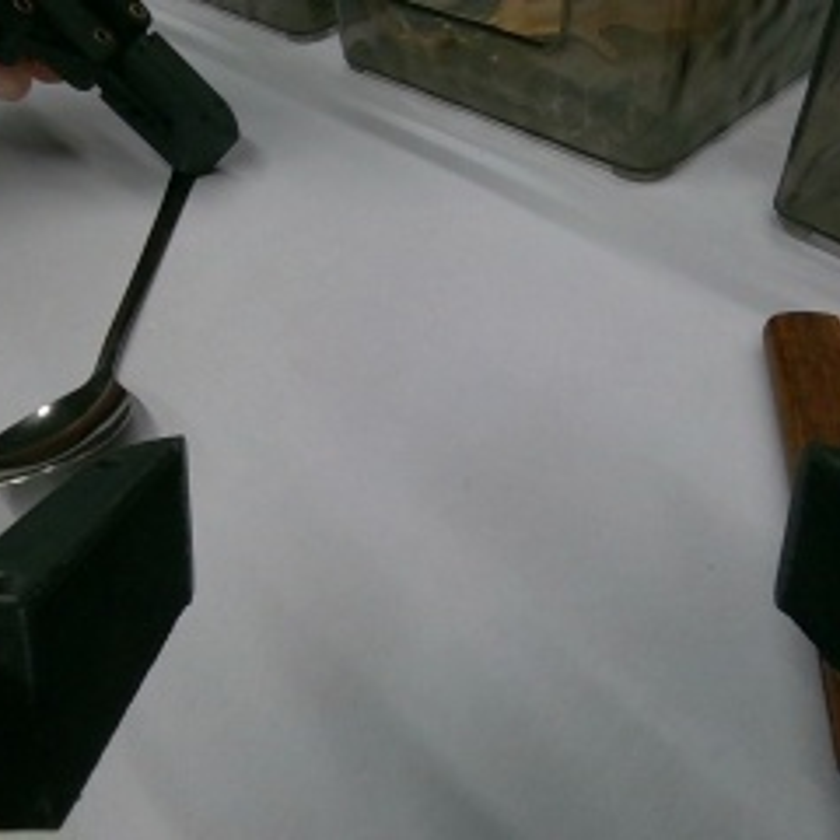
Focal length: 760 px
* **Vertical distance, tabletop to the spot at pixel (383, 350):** 0.0 centimeters
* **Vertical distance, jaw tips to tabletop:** 4.1 centimeters
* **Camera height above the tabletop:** 13.0 centimeters
